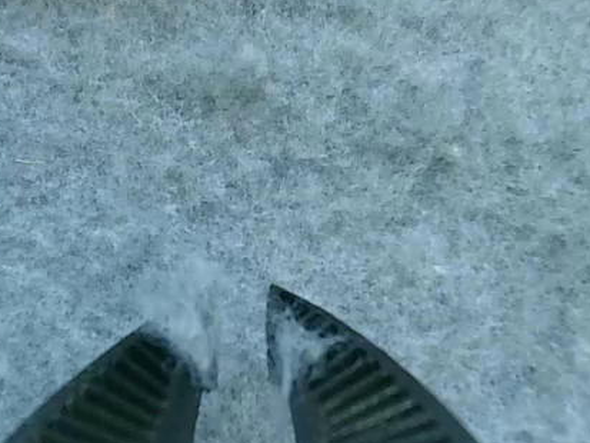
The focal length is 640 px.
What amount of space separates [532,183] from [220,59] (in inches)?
2.74

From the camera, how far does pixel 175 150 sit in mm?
137

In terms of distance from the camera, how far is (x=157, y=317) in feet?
0.438

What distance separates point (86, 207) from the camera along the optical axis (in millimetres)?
137

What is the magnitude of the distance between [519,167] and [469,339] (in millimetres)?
36

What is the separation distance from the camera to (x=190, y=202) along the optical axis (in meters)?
0.136

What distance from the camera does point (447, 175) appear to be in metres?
0.135

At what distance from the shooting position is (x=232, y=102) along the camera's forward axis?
13.8 centimetres

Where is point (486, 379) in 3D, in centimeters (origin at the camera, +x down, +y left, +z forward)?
(3.1, -3.8, 13.2)

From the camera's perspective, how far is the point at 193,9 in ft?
0.457

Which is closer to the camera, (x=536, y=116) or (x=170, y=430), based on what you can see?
(x=170, y=430)

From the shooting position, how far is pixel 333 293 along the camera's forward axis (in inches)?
5.28

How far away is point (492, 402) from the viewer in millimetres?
132

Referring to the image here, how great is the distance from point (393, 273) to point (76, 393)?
6.8 cm

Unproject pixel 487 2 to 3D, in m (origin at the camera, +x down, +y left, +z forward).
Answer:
(-0.046, -0.040, 0.137)

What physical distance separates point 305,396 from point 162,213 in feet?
0.182

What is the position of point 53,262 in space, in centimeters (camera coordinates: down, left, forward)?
(0.9, 5.2, 13.6)

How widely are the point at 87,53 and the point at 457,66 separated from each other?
0.080 m

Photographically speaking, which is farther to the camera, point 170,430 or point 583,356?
point 583,356

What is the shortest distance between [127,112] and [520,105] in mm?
83
